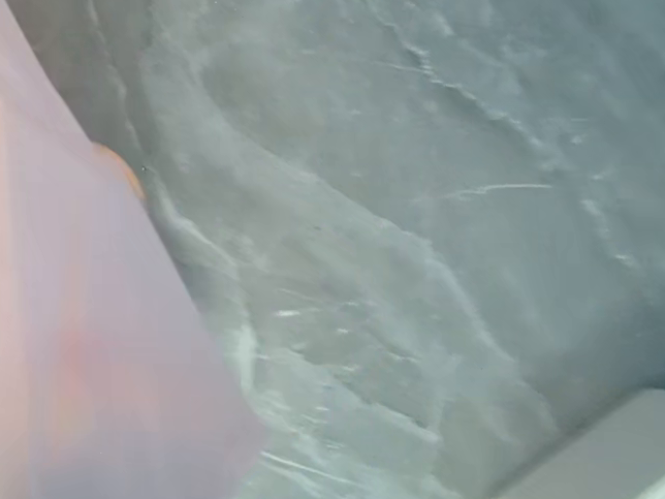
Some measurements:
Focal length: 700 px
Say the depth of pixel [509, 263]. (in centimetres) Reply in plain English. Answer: The depth is 43 centimetres.
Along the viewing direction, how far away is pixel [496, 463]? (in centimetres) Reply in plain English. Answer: The camera is 42 centimetres from pixel [496, 463].
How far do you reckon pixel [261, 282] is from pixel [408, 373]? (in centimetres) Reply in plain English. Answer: Approximately 8 centimetres.
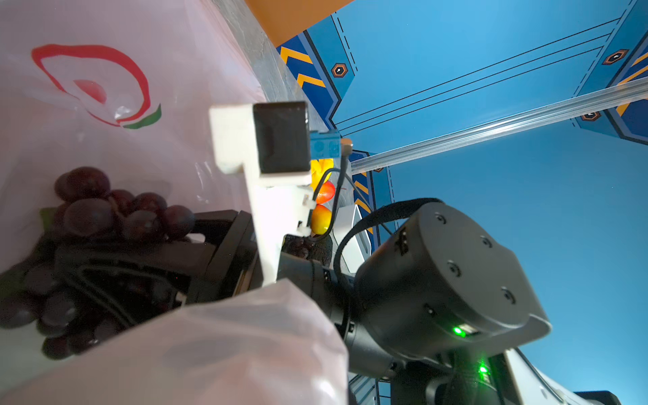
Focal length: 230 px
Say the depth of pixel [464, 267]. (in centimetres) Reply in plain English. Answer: The depth is 10 centimetres.
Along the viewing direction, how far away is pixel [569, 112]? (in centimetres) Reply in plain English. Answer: The camera is 74 centimetres from pixel [569, 112].
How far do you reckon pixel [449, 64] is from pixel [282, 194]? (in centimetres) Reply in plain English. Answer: Approximately 73 centimetres.
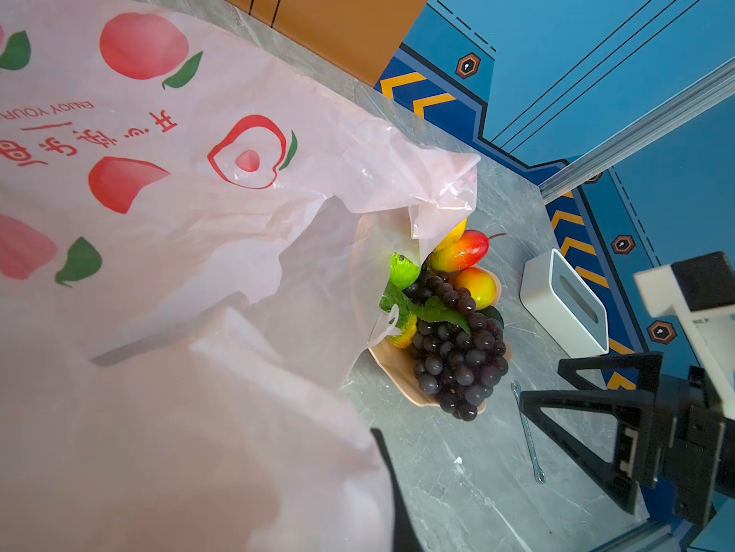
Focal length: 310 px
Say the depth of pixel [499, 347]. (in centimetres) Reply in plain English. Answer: The depth is 30 centimetres.
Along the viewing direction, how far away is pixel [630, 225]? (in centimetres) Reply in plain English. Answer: The camera is 73 centimetres from pixel [630, 225].
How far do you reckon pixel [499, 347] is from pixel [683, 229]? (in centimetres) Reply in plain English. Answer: Approximately 65 centimetres.
